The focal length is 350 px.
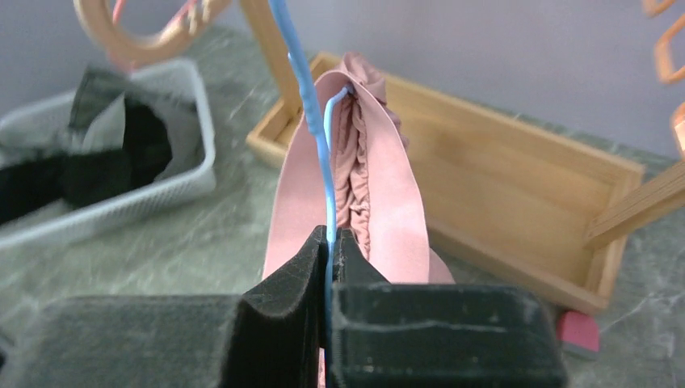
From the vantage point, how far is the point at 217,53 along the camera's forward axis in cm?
77.8

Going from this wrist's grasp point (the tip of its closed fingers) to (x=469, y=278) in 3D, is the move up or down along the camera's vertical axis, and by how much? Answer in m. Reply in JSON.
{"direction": "down", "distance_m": 0.105}

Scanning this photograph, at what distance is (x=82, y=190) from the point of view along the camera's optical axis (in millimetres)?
511

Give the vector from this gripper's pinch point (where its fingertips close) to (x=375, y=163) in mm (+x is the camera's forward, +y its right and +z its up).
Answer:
(85, 23, 38)

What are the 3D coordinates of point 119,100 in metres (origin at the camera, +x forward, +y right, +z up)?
(0.488, -0.322, 0.129)

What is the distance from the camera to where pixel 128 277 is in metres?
0.546

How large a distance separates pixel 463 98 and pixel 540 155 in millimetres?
183

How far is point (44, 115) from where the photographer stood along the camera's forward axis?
60.5 centimetres

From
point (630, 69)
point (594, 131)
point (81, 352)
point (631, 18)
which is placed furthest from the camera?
point (594, 131)

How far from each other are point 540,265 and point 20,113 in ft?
2.863

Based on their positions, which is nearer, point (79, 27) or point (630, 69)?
point (630, 69)

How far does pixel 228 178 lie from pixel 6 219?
1.025 ft

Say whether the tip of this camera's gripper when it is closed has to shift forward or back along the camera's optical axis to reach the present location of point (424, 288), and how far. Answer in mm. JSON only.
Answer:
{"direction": "back", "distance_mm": 115}

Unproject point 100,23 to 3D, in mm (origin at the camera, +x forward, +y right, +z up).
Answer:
(196, -141, 95)

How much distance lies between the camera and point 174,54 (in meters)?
0.243

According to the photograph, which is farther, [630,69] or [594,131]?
[594,131]

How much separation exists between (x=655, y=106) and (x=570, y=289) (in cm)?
31.8

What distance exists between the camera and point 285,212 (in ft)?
0.791

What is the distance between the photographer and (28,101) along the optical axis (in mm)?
634

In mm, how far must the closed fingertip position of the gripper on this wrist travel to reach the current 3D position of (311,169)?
103

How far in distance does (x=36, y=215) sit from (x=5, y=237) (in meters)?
0.062

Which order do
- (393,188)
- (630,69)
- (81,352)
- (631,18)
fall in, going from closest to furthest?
(81,352) < (393,188) < (631,18) < (630,69)

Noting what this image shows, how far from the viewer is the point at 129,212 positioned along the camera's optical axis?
21.61 inches

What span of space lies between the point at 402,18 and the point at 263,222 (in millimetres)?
415

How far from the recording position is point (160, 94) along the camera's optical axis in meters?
0.636

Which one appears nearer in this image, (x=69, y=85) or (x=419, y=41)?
(x=419, y=41)

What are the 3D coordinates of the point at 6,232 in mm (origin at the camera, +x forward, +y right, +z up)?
(502, -494, -58)
